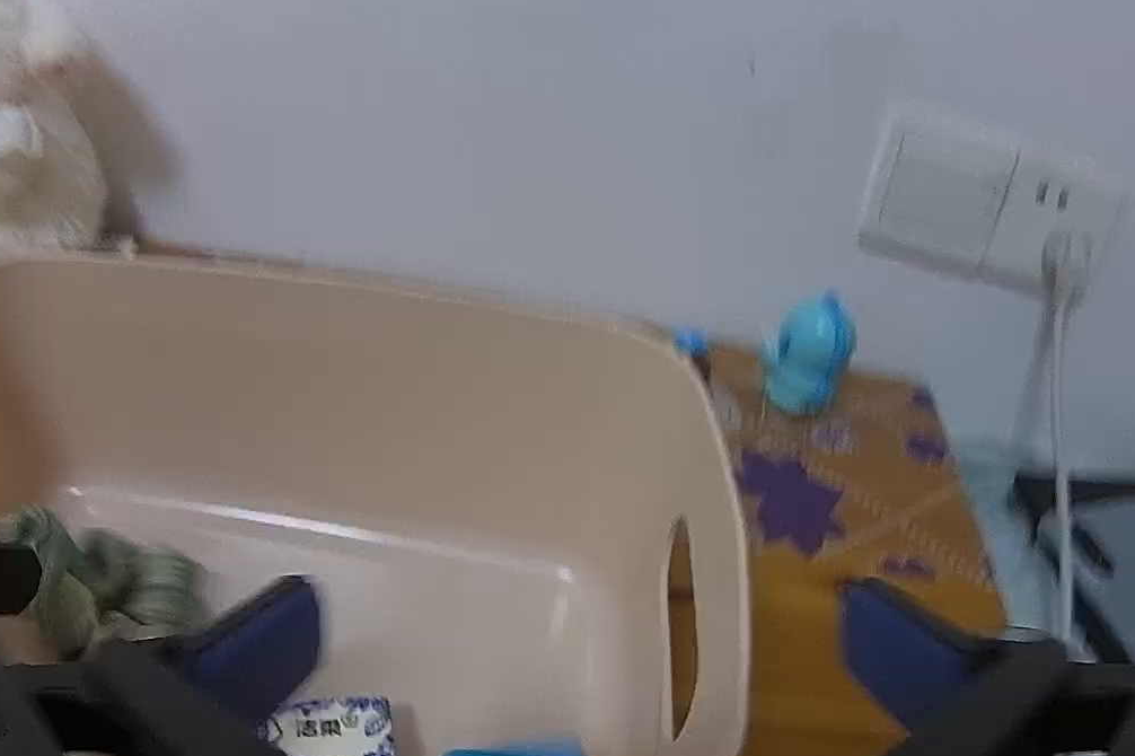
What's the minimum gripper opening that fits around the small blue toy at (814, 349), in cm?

4.9 cm

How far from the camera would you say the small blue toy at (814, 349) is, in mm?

477 mm

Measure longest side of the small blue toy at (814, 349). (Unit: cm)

7.7 cm

